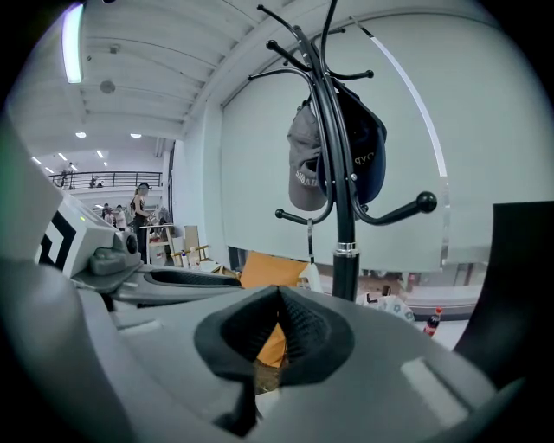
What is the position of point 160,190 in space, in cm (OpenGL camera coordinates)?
(-511.0, 127.4, -446.0)

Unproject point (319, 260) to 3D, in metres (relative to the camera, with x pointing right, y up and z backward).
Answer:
(0.240, -0.232, -0.724)

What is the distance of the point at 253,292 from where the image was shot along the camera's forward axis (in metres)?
0.091

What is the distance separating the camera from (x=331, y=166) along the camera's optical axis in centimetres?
22.4

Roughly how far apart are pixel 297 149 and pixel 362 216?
214 millimetres

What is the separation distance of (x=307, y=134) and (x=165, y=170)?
23.107 feet

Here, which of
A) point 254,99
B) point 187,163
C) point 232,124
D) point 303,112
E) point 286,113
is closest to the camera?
point 303,112

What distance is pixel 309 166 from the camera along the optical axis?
27.6cm

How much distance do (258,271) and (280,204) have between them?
454mm

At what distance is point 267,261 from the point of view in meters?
0.681

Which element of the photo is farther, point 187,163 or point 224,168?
point 187,163

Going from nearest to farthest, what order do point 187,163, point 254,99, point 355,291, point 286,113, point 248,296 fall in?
1. point 248,296
2. point 355,291
3. point 286,113
4. point 254,99
5. point 187,163

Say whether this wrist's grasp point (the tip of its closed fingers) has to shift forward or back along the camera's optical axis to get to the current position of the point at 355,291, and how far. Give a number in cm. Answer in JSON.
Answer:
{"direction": "forward", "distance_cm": 10.3}

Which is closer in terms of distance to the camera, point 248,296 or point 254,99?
point 248,296

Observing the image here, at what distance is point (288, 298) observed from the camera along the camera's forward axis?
0.295 feet

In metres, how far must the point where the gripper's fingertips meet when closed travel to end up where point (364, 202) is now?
0.214

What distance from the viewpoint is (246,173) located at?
3.639 feet

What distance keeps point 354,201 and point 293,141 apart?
8.47 inches

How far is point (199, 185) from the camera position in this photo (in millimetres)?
1343

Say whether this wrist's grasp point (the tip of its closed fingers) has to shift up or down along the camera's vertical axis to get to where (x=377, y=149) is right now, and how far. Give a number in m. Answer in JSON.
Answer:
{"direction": "up", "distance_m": 0.181}

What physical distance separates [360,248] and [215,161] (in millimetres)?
1639

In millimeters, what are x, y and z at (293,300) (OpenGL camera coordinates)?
(10, -58, -85)

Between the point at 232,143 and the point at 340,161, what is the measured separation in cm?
140.9

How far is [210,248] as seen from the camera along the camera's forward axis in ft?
4.385

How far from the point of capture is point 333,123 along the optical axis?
20.3 cm

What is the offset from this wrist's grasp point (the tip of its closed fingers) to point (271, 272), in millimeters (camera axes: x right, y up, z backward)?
(-29, -212, -520)
